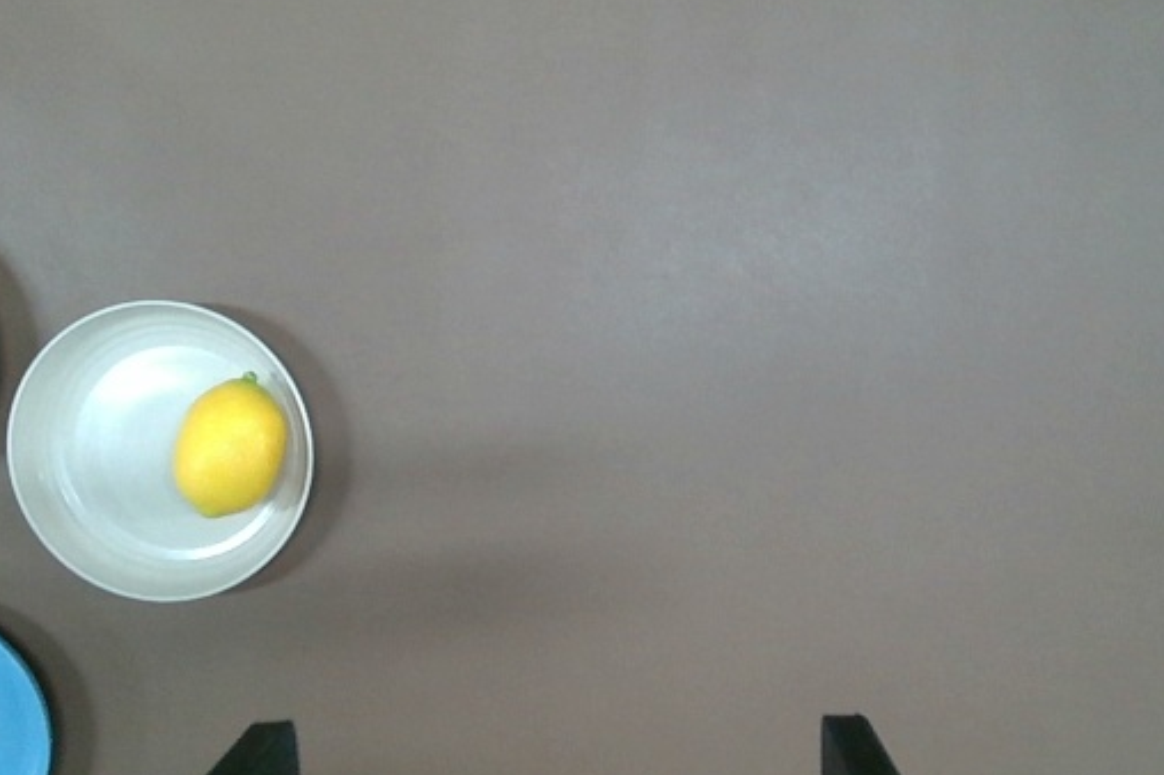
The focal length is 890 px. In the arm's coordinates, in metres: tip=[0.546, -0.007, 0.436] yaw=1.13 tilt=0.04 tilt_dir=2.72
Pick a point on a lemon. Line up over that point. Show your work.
Lemon: at (232, 436)
Spot straight below the gripper: (600, 443)
Error right in the picture ≈ -0.223 m
Error up in the picture ≈ 0.015 m
Picture right, in the arm's axes = (cos(yaw), sin(yaw)) = (cos(1.13), sin(1.13)) = (0.427, 0.904)
Picture up, in the arm's axes = (-sin(yaw), cos(yaw)) = (-0.904, 0.427)
Move = error right × picture right + error up × picture up = -0.223 × (0.427, 0.904) + 0.015 × (-0.904, 0.427) = (-0.109, -0.195) m
Target = tip + move = (0.546, -0.007) + (-0.109, -0.195) = (0.437, -0.202) m
Length of the move = √((-0.109)² + (-0.195)²) = 0.223 m
Lined up before the move (within 0.02 m)? 0.223 ≥ 0.02, so no
